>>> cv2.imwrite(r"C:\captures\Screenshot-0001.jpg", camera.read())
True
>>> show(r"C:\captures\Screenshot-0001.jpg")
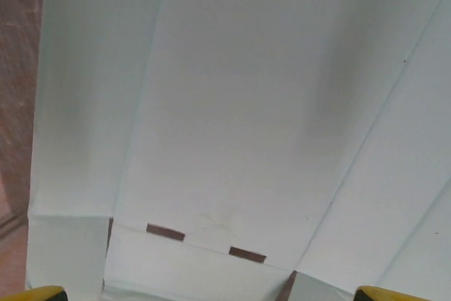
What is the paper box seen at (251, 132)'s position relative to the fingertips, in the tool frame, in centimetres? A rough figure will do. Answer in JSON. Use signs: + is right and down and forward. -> {"right_cm": 2, "down_cm": -3, "forward_cm": 8}
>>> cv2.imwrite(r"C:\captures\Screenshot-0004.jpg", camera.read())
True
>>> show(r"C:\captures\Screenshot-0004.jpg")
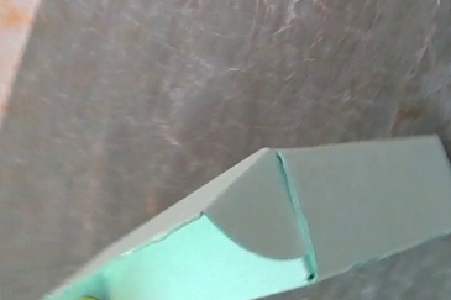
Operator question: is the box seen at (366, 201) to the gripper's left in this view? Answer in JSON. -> {"result": false}
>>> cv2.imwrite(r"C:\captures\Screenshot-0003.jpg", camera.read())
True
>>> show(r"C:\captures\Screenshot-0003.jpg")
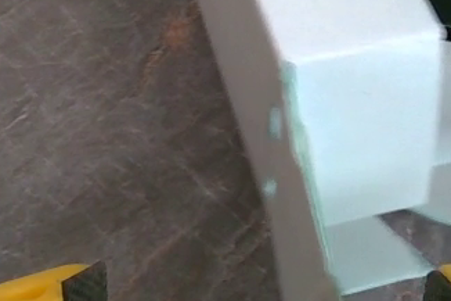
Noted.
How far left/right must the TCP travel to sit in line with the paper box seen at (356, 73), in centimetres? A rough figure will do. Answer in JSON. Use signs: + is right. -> {"right_cm": 2}
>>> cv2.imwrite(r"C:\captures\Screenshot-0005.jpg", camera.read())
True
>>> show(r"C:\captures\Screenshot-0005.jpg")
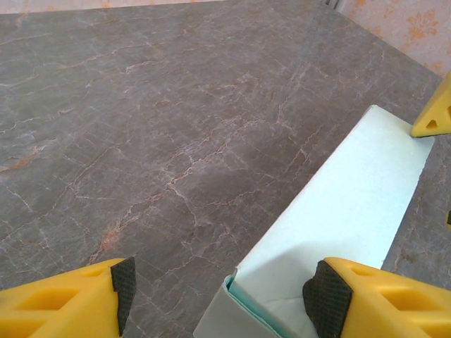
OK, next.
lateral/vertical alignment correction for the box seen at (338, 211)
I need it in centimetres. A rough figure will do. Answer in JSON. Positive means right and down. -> {"right_cm": 5, "down_cm": -1}
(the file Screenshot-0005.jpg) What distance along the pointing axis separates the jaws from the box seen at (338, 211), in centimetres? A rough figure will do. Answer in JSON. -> {"result_cm": 3}
